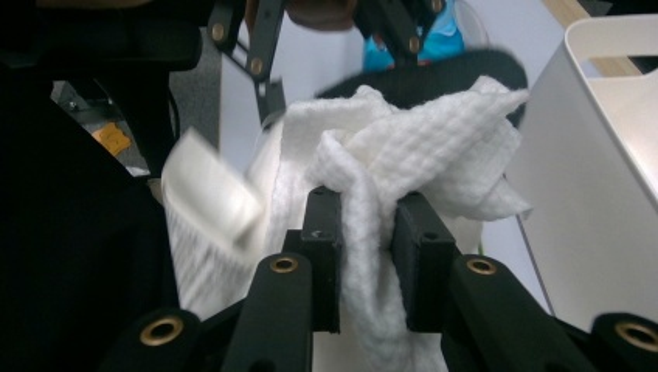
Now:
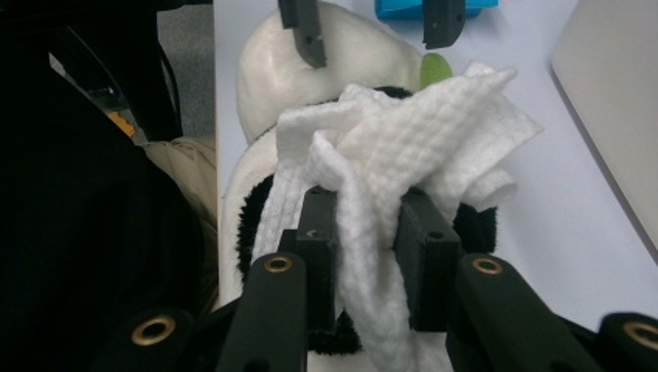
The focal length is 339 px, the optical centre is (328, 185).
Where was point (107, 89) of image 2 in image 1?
[107, 99]
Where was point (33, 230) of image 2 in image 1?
[57, 271]
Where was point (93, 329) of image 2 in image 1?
[99, 356]
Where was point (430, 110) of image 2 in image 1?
moved
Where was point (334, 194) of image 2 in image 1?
moved
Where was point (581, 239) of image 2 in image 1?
hidden
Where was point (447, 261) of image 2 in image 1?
on the gripper
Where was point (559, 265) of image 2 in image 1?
hidden
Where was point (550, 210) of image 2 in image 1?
hidden
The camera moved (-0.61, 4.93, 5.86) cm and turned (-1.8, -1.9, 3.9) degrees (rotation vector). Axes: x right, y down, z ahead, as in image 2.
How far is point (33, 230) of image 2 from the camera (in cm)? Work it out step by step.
In image 1: (57, 271)
Lens distortion: small
Corrected for the turn = (57, 271) rotated by (1.8, 1.9, -3.9) degrees = (83, 275)
Disparity in x = 83 − 33 = 50 px
Pixels from centre = 83 − 328 = -245 px
Depth = (focal length × move right − pixels from centre × move ahead) / disparity = (339 × (-0.61) − (-245) × 5.86) / 50 = (-206.79 − (-1435.7)) / 50 = 1228.91 / 50 = 24.6 cm
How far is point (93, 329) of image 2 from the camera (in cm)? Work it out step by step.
In image 1: (99, 356)
Lens distortion: small
Corrected for the turn = (99, 356) rotated by (1.8, 1.9, -3.9) degrees = (130, 354)
Disparity in x = 130 − 93 = 37 px
Pixels from centre = 130 − 328 = -198 px
Depth = (focal length × move right − pixels from centre × move ahead) / disparity = (339 × (-0.61) − (-198) × 5.86) / 37 = (-206.79 − (-1160.28)) / 37 = 953.49 / 37 = 25.8 cm
